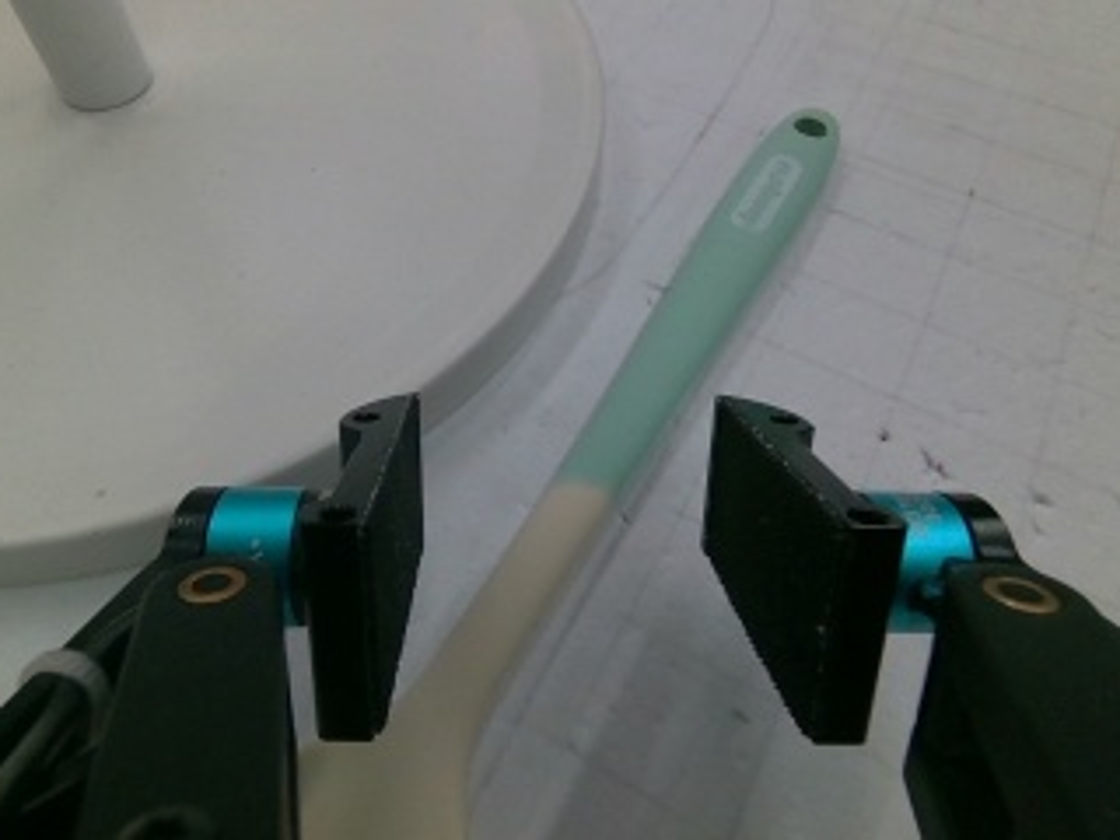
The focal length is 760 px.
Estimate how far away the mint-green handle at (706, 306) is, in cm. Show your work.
True size ≈ 1.3 cm
Edge pixels: (672, 284), (734, 325)
Size in pixels = √((734 − 672)² + (325 − 284)²) = 74 px
Depth = focal length × true size ÷ size in pixels = 760 × 1.3 ÷ 74 = 13.4 cm
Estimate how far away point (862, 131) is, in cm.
17.0
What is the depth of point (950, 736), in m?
0.066
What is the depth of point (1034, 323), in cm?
14.1
